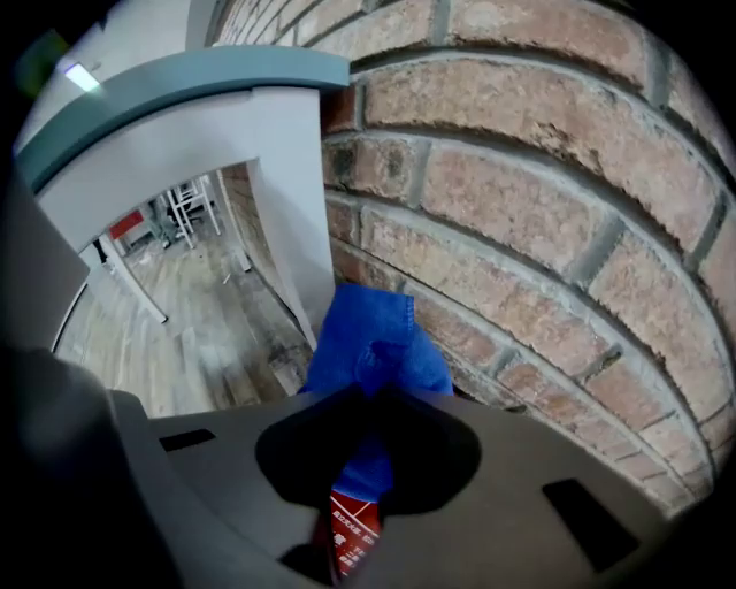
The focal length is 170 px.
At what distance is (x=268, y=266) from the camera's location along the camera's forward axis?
2.160 ft

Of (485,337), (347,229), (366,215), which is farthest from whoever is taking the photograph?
(347,229)

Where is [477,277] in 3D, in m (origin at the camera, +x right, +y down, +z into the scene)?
(0.076, -0.013, 0.114)

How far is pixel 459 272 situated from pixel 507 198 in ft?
0.200

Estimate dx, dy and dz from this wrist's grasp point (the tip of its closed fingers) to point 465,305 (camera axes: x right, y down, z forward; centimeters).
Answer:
(8.4, -4.5, 2.7)

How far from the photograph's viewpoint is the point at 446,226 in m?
0.112

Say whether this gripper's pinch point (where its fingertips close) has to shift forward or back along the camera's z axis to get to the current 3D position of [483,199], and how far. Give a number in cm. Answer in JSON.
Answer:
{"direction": "back", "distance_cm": 2.1}

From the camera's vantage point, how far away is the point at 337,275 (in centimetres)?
26.2

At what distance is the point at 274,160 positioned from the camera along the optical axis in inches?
3.78

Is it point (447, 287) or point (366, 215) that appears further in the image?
point (366, 215)

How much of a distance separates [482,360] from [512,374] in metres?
0.031

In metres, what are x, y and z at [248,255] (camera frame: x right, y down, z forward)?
(-0.865, -0.280, 1.067)

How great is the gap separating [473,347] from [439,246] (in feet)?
0.326

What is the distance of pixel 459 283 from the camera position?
0.127 m

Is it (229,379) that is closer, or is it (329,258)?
(329,258)

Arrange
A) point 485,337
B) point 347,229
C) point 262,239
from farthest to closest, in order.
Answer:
point 262,239
point 347,229
point 485,337

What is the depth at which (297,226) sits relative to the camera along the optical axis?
14.1 cm

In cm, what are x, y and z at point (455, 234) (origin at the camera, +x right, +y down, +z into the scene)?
(5.8, -4.3, 11.0)

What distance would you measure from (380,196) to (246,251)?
4.180ft

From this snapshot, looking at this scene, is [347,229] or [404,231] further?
[347,229]

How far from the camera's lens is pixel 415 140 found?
0.092 metres

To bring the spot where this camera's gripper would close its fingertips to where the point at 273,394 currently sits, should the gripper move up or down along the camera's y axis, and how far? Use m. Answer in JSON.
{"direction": "down", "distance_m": 0.327}

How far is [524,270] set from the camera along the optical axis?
0.088m

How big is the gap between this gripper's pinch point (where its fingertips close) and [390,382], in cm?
2.0

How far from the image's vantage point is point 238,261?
3.900 feet

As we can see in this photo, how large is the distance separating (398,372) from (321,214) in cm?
14.7

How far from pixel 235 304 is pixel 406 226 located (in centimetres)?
112.9
